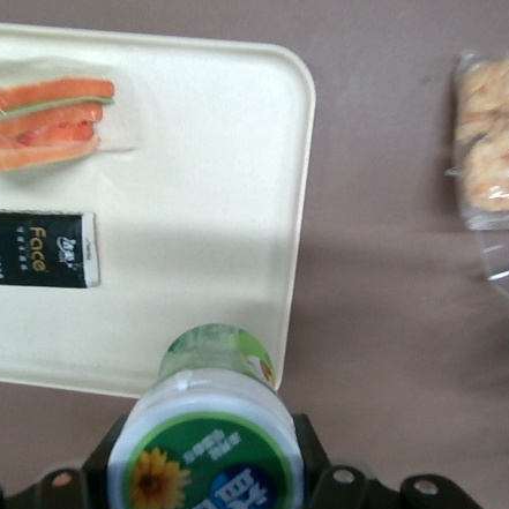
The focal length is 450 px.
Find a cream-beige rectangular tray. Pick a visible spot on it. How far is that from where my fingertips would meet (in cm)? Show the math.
Where the fingertips would meet: at (217, 430), depth ≈ 15.5 cm
Cream-beige rectangular tray: at (195, 199), depth ≈ 32.3 cm
Ahead = object depth - fingertip depth = 32.3 - 15.5 = 16.8 cm
Right of the fingertips ≈ -2.6 cm
Down from the fingertips ≈ -11.0 cm
Straight-line distance = √(ahead² + right² + down²) = √(16.8² + (-2.6)² + (-11.0)²) = 20.2 cm
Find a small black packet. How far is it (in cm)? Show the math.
Pixel: (38, 248)
Edge pixels: (41, 212), (41, 285)
Apparent size = 285 - 212 = 73 px
Real size ≈ 5.2 cm
Distance = focal length · real size / apparent size = 450 · 5.2 / 73 = 32.1 cm
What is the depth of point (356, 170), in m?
0.311
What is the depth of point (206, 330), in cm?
19.7
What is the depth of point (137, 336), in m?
0.353
